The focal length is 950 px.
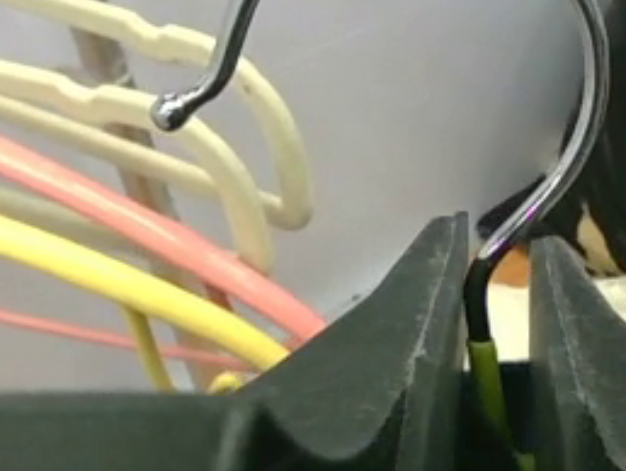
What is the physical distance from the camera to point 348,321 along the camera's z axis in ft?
0.339

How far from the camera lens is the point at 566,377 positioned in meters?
0.086

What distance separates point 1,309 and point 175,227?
43.3cm

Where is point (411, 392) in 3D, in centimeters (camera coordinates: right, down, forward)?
(0.9, 1.4, 8.5)

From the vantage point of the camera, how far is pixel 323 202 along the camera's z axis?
0.795m

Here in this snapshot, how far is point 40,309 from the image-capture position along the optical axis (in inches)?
28.37

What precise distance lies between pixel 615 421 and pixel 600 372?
1.3 centimetres

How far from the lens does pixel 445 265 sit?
0.121m

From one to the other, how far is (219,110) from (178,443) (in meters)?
0.678

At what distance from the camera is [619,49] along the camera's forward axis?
2.246 feet

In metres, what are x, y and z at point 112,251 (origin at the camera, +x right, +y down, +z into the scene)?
(-0.061, 0.004, 0.318)

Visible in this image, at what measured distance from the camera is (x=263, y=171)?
75.3cm

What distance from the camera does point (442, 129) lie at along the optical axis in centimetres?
81.8

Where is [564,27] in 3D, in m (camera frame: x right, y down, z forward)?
(0.225, -0.186, 0.823)

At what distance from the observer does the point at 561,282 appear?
0.113 meters
